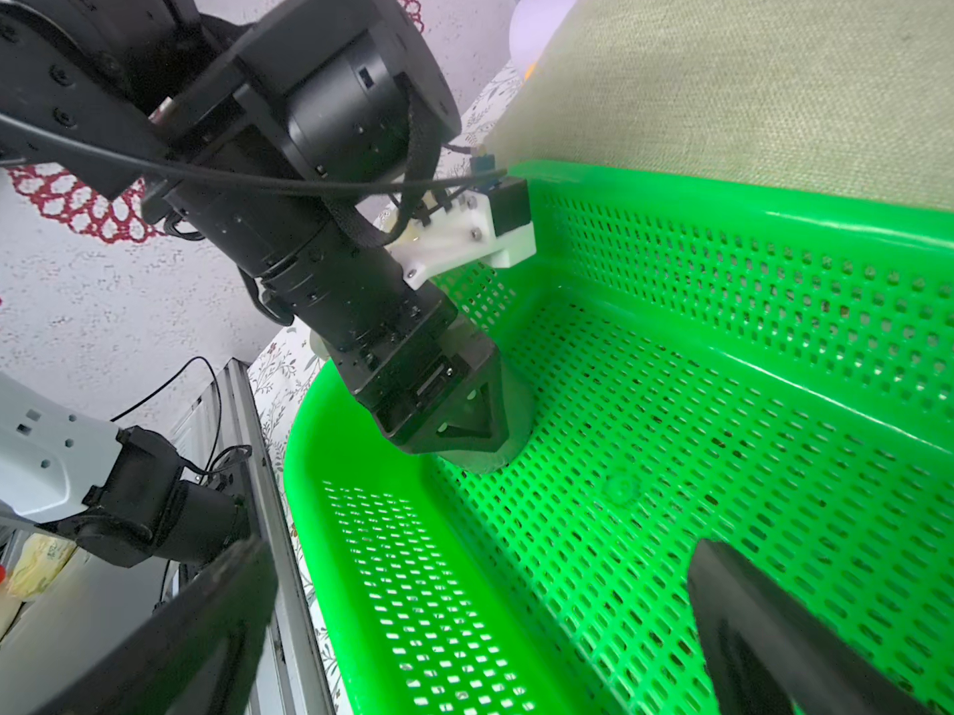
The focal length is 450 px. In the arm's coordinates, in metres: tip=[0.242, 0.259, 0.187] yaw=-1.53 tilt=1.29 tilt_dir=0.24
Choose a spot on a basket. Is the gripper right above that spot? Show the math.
Basket: pixel (831, 382)
Going straight down, the gripper lands at: (701, 681)
Offset right in the picture ~ 0.099 m
Offset up in the picture ~ 0.103 m
Picture right, in the arm's axes = (cos(yaw), sin(yaw)) = (cos(-1.53), sin(-1.53)) = (0.041, -0.999)
Picture up, in the arm's axes = (-sin(yaw), cos(yaw)) = (0.999, 0.041)
Move = offset right * picture right + offset up * picture up = 0.099 * (0.041, -0.999) + 0.103 * (0.999, 0.041) = (0.107, -0.095) m
Target = tip + move = (0.242, 0.259) + (0.107, -0.095) = (0.349, 0.164) m
Distance to move = sqrt(0.107**2 + (-0.095)**2) = 0.143 m
Lined up (within 0.02 m)? 0.143 >= 0.02, so no
